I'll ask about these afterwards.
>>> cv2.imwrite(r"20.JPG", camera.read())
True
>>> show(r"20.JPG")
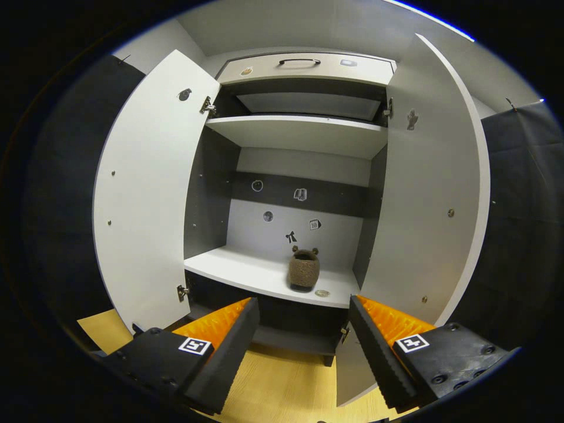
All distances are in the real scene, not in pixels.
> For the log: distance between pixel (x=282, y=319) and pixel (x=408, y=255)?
48.8 cm
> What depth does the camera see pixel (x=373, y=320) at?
9.1 cm
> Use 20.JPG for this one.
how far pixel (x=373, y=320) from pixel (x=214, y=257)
54.6 cm
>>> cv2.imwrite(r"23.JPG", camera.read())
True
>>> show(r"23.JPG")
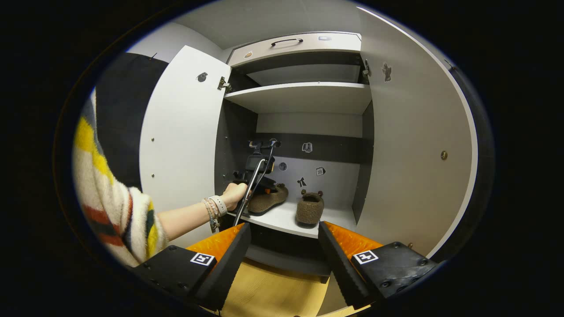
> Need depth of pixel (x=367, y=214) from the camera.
24.0 cm
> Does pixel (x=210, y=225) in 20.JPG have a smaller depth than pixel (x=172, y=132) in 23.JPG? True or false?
false
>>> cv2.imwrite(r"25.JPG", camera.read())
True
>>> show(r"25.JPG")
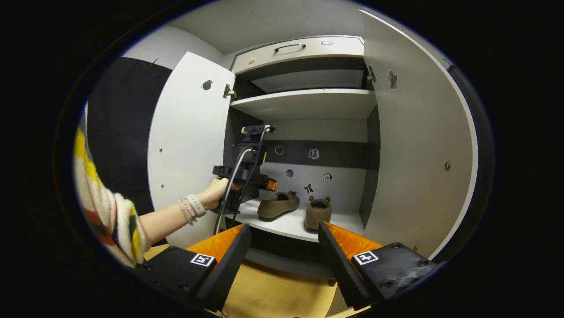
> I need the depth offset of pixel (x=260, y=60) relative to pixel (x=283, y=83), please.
-17.4 cm
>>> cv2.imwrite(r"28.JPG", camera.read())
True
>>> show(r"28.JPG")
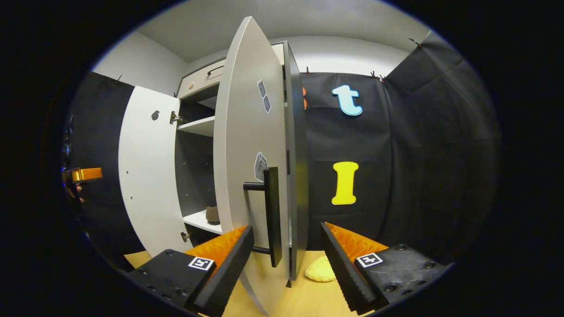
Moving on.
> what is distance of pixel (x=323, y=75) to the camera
96.7 cm
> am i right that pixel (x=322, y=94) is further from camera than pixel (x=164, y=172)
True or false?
true
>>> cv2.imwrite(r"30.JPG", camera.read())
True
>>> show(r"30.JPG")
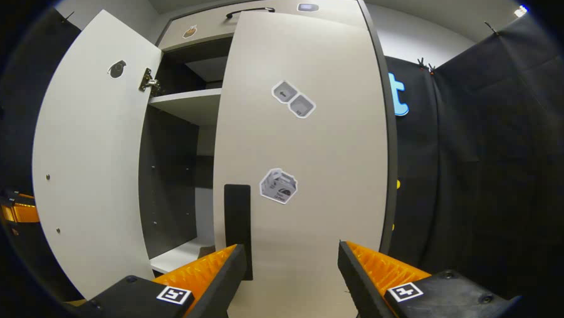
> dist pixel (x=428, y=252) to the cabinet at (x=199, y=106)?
131.6 cm
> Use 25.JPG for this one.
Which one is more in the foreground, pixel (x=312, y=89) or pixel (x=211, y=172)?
pixel (x=211, y=172)
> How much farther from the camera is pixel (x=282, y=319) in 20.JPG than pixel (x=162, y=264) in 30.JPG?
15.0 cm
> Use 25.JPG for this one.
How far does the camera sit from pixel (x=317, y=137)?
60.2 cm
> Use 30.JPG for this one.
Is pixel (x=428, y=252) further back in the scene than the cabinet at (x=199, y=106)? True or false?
true
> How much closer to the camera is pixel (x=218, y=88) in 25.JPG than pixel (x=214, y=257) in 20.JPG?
17.0 cm
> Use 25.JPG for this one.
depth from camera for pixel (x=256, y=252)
44.3 cm
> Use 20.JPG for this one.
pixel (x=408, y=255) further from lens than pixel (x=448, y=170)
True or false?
true
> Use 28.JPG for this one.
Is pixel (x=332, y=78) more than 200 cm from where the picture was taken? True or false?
false
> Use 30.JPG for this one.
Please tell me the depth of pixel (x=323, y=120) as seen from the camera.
28.6 cm
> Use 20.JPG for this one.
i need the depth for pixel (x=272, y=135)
52.9 cm
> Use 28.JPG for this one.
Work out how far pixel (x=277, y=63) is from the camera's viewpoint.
34.0 cm
